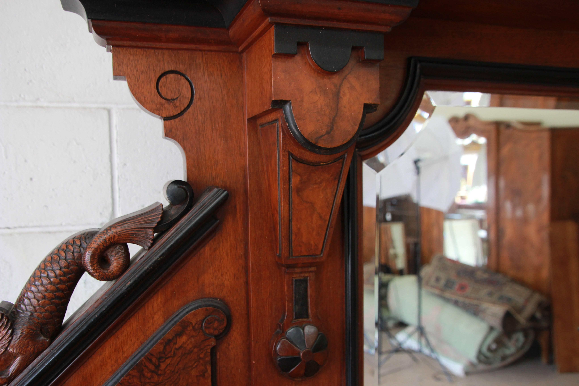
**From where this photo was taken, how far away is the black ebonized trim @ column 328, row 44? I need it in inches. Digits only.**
19.5

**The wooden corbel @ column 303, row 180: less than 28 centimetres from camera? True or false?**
False.

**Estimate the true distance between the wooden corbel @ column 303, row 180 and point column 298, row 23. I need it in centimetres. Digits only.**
15.7

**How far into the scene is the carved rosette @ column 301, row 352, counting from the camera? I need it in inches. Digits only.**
22.3

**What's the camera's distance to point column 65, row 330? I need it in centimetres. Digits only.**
52.4

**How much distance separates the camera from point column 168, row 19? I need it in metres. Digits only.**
0.533

